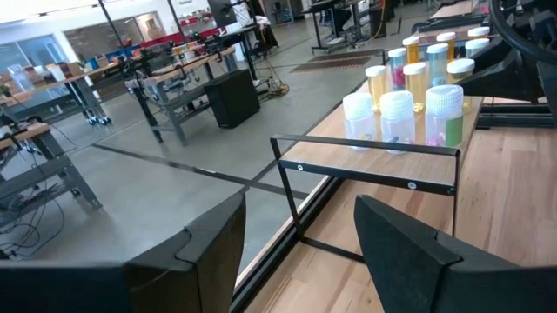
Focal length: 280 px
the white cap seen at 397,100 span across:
3 centimeters
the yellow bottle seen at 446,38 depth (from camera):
45 centimeters
